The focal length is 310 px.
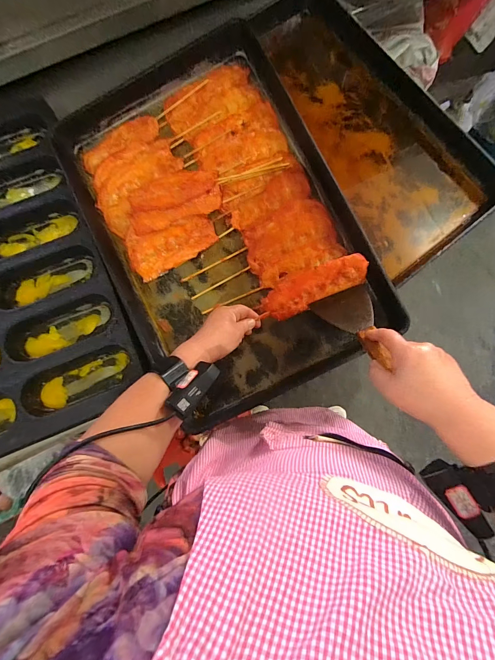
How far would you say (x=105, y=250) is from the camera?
563 millimetres

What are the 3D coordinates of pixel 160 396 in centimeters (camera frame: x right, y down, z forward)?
(-10.4, 8.0, 38.0)

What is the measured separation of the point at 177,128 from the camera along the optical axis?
1.945 ft

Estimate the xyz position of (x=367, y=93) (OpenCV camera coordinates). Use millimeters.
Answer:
(252, -493, 654)

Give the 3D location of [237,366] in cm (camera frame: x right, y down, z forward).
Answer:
(-1.7, 6.5, 55.3)

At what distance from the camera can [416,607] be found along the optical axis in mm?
174

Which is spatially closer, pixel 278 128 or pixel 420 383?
pixel 420 383

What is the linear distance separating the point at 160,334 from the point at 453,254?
1357mm

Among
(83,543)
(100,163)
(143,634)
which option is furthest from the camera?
(100,163)

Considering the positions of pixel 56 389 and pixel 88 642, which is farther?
pixel 56 389

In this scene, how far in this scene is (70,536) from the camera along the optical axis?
0.727ft

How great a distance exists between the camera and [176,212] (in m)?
0.55

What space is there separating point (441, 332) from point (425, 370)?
1.17 metres

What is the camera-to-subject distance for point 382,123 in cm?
64.6

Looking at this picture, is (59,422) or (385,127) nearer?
(59,422)

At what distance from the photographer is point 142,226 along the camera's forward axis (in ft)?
1.83

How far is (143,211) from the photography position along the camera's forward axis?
554mm

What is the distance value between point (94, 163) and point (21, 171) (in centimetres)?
15.5

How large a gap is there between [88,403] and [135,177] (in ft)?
1.37

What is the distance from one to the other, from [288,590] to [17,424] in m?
0.51

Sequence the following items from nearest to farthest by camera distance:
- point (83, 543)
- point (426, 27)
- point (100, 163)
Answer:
point (83, 543)
point (100, 163)
point (426, 27)

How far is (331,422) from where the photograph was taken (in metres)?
0.59

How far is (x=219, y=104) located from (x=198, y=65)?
86mm
